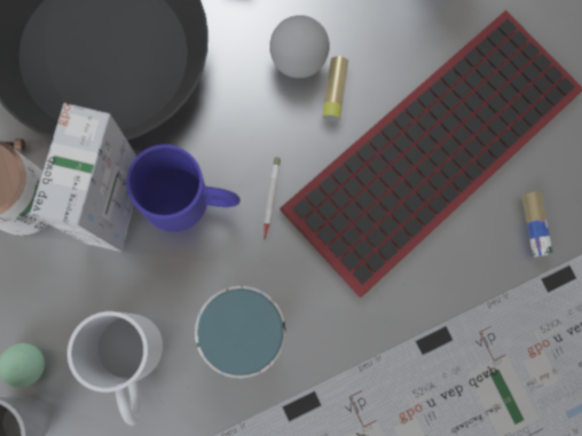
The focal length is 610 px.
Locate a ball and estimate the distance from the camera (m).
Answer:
(21,365), 0.578 m

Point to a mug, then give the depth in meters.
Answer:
[116,356], 0.623 meters

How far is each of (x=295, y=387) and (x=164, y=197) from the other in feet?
0.808

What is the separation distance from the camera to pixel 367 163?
2.198 feet

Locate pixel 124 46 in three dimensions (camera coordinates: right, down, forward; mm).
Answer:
(-188, -194, 682)

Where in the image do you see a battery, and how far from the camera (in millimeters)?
(335, 88), 675 millimeters

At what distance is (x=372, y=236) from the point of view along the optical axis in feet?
2.143

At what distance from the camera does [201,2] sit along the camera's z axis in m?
0.655

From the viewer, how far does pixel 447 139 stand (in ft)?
2.239

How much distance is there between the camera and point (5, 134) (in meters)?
0.658

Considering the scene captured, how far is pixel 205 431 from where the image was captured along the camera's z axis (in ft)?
2.037

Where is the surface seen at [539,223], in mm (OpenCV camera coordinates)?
(270, 6, 667)

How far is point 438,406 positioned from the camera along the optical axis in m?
1.395

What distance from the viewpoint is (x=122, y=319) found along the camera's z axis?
0.630 meters

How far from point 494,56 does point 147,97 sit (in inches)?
15.64
